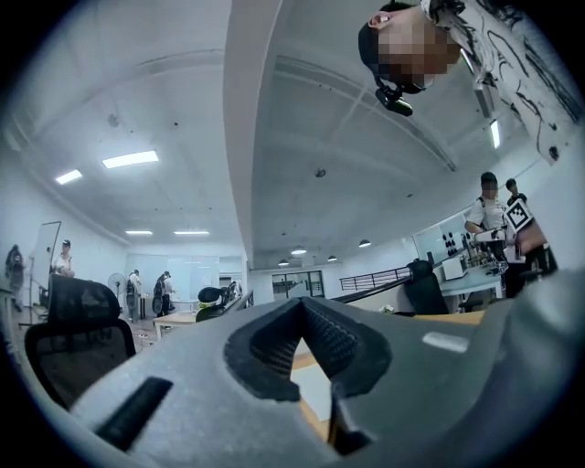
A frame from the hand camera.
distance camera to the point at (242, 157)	1.0 metres.
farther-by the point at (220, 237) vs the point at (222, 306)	4.2 metres.
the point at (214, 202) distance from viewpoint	3.9 metres.
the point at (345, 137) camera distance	2.3 metres.
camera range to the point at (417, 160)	2.8 metres.
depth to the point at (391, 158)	2.8 metres.
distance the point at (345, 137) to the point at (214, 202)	4.0 metres.
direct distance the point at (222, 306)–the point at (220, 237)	4.8 metres.
